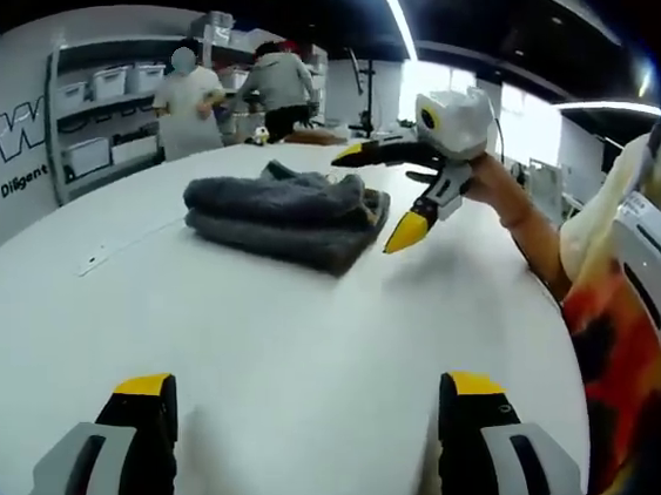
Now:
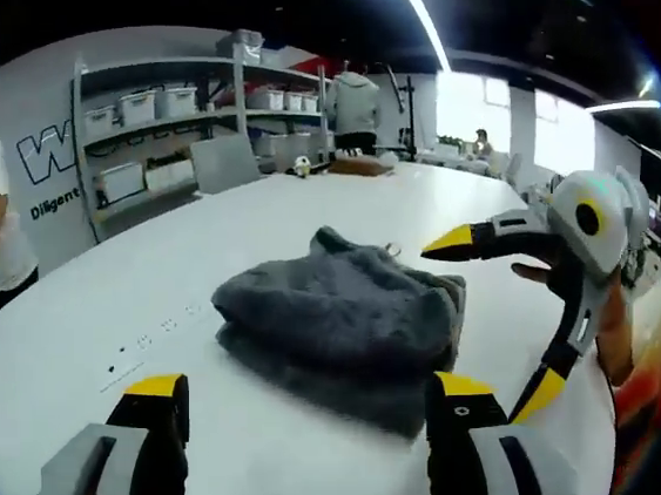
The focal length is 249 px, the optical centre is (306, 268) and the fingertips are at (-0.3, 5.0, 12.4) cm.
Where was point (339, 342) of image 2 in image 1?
[276, 200]
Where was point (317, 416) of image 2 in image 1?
[264, 262]
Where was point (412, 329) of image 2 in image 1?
[330, 191]
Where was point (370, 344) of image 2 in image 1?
[300, 198]
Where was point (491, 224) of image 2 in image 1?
[377, 141]
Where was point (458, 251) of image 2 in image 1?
[355, 160]
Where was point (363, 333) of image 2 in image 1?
[294, 195]
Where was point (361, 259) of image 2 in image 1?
[302, 181]
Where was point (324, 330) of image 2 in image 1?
[265, 196]
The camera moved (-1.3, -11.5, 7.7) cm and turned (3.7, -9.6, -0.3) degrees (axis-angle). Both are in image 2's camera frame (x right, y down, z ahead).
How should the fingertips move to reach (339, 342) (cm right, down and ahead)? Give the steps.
In image 1: (276, 200)
Lens distortion: small
With the camera's turn undone = (276, 200) rotated by (-3.7, 9.6, 0.3) degrees = (318, 217)
Shift in y = 217 - 342 = -125 px
Pixels from centre = 217 - 268 = -51 px
Depth = (focal length * move down - pixels from centre * move ahead) / shift = (249 * (-11.5) - (-51) * 7.7) / (-125) = (-2863.5 - (-392.7)) / (-125) = -2470.8 / (-125) = 19.8 cm
Right of the camera ≈ 2.7 cm
Down from the camera ≈ 6.1 cm
From the fingertips = (right, down, depth) - fingertips = (2.7, 6.1, 19.8) - (-0.3, 5.0, 12.4) = (3.0, 1.1, 7.4) cm
If I closed now, would that point be between the fingertips? no
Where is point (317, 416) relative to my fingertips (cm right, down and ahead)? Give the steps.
In image 1: (264, 262)
Lens distortion: too large to triangulate
Estimated depth ≈ 18.3 cm
Right of the camera ≈ 0.9 cm
Down from the camera ≈ 12.6 cm
From the fingertips = (right, down, depth) - fingertips = (0.9, 12.6, 18.3) - (-0.3, 5.0, 12.4) = (1.2, 7.6, 5.9) cm
If I closed now, would that point be between the fingertips? no
